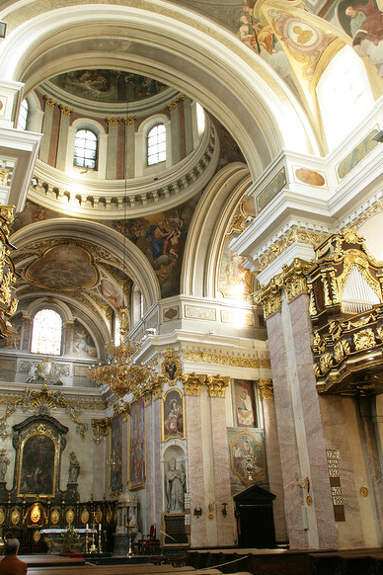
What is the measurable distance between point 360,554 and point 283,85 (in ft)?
33.4

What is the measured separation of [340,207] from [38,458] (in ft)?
50.0

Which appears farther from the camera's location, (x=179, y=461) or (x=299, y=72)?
(x=179, y=461)

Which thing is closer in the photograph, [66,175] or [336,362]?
[336,362]

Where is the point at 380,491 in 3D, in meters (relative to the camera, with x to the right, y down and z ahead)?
(3.38, 3.65, 10.03)

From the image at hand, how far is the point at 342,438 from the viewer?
9.98m

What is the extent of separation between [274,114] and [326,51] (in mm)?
1761

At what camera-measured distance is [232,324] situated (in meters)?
17.7

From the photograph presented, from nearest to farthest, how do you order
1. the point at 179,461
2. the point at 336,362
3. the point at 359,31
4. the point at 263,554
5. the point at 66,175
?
the point at 263,554
the point at 336,362
the point at 359,31
the point at 179,461
the point at 66,175

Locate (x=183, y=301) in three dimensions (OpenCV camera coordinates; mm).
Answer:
(-275, 443, 17371)

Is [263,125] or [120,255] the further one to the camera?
[120,255]

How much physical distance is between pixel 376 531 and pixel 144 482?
29.1 feet

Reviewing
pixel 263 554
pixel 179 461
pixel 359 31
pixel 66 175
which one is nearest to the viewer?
pixel 263 554

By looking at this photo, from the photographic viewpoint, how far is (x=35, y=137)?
9.46m

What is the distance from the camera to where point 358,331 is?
350 inches

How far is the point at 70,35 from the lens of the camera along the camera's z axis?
11582 mm

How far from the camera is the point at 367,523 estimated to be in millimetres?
9691

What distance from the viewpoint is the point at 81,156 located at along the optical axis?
1932cm

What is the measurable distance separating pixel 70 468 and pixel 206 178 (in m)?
12.4

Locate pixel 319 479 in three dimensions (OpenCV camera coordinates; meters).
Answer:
(2.26, 3.41, 9.90)

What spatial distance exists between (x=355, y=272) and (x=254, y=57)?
602 cm

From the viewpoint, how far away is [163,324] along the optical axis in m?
17.4

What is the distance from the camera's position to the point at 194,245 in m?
17.8
